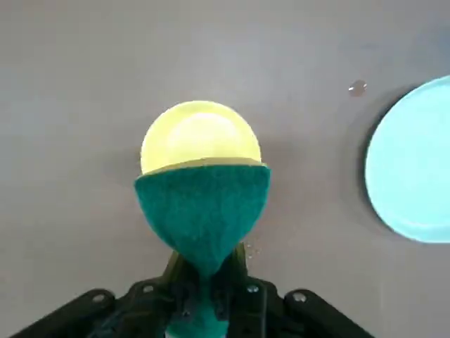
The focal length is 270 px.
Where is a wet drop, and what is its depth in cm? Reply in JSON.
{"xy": [358, 88], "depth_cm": 29.5}
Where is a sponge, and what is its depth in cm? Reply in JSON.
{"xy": [203, 204], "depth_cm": 12.1}
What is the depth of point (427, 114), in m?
0.30
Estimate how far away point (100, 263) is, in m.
0.34
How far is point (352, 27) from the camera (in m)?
0.28
